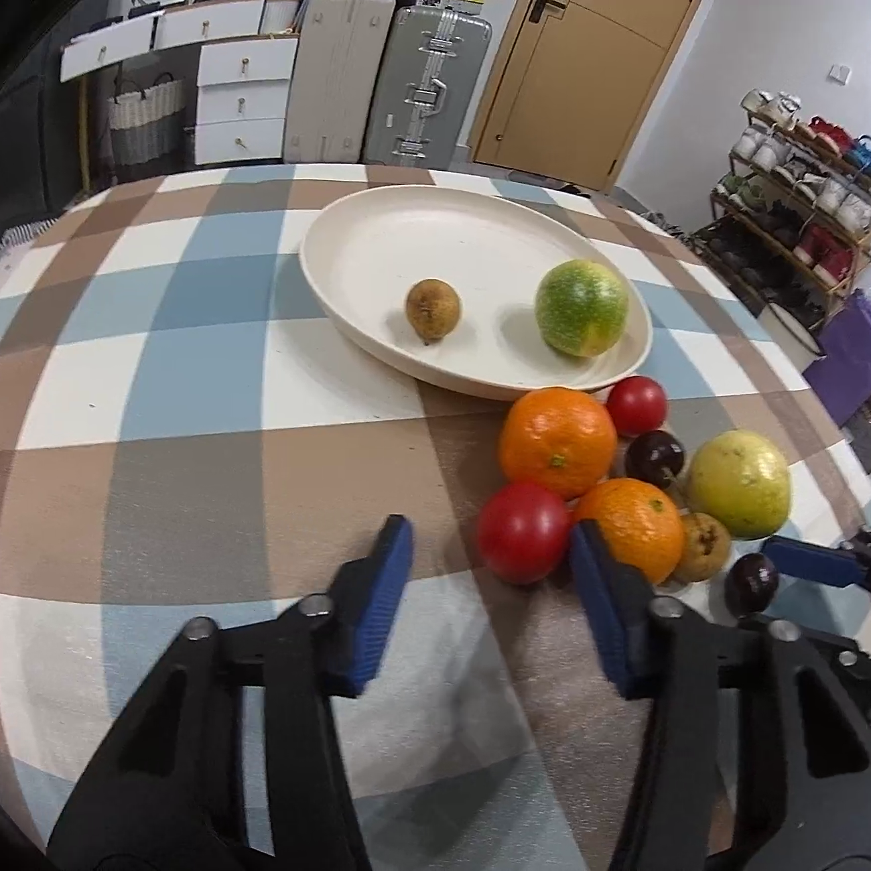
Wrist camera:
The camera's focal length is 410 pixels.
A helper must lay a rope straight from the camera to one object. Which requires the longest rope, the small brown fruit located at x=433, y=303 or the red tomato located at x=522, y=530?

The small brown fruit

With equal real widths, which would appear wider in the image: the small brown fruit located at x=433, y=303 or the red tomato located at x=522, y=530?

The red tomato

